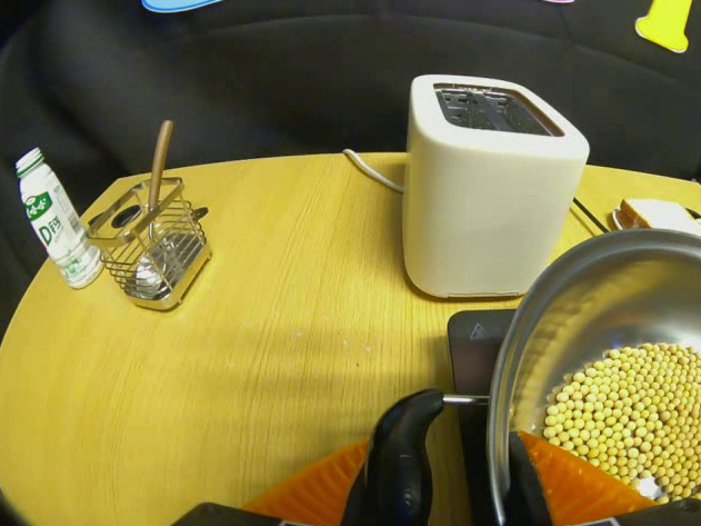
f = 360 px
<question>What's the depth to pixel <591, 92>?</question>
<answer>Maybe 19.7 inches.</answer>
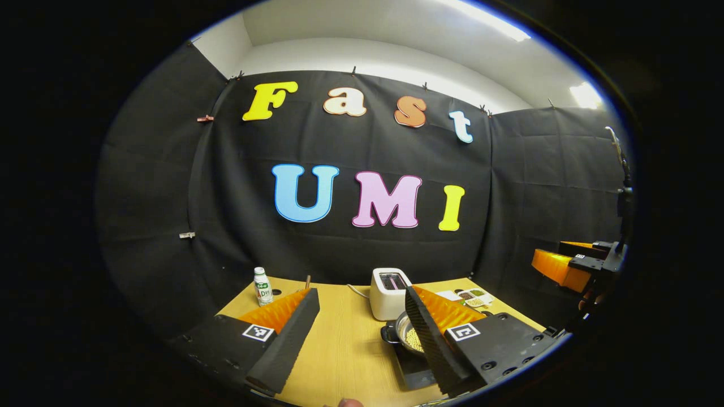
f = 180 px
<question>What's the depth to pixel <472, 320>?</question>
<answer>Maybe 2.8 inches.</answer>
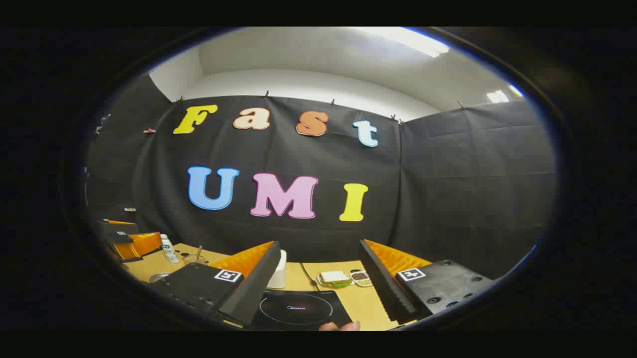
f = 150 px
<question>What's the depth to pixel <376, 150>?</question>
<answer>Maybe 37.5 inches.</answer>
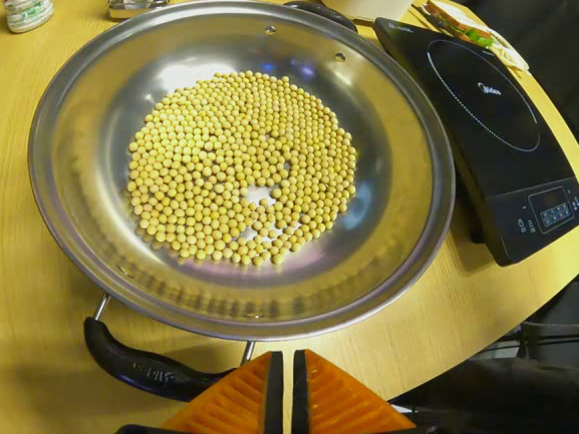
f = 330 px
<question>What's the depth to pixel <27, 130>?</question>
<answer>Maybe 8.1 inches.</answer>
